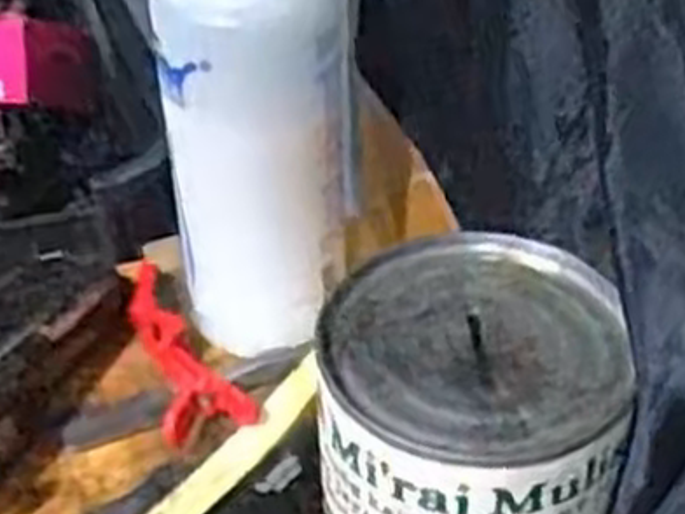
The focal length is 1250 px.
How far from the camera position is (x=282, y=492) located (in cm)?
42.8

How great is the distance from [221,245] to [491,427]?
0.213 m

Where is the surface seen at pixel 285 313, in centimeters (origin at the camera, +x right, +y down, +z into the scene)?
(-2.2, 2.3, 51.0)

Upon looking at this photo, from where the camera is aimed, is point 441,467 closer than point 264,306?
Yes

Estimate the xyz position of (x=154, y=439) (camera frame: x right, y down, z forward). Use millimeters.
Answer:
(-71, 70, 485)

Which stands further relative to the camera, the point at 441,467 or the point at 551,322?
the point at 551,322

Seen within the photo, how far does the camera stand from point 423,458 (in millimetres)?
303

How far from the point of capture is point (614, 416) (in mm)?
307

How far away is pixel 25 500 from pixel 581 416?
24.0 cm

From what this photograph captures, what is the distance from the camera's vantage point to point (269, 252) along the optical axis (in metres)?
0.499

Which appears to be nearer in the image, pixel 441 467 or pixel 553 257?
pixel 441 467

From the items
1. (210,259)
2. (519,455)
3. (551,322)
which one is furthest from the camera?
(210,259)

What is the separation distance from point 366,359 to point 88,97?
33.24 inches

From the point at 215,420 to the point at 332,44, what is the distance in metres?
0.146

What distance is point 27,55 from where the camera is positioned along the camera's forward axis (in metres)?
1.112

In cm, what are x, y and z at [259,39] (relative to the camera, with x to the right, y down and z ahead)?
(-2.6, -7.2, 43.5)

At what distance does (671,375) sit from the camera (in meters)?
0.307

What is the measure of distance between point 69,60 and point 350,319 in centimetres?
85.2

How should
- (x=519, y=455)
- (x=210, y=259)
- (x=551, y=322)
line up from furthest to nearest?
1. (x=210, y=259)
2. (x=551, y=322)
3. (x=519, y=455)

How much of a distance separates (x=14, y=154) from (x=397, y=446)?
85.6cm

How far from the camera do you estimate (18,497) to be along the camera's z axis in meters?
0.465

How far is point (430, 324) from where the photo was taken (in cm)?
33.6

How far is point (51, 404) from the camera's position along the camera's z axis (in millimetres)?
508
